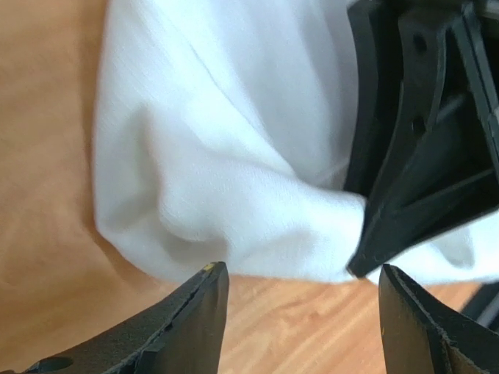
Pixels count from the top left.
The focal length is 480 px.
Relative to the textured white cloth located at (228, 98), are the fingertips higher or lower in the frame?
lower
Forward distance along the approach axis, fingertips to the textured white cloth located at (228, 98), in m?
0.102
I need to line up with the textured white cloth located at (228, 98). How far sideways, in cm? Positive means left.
+3.6
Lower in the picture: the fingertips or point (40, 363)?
point (40, 363)
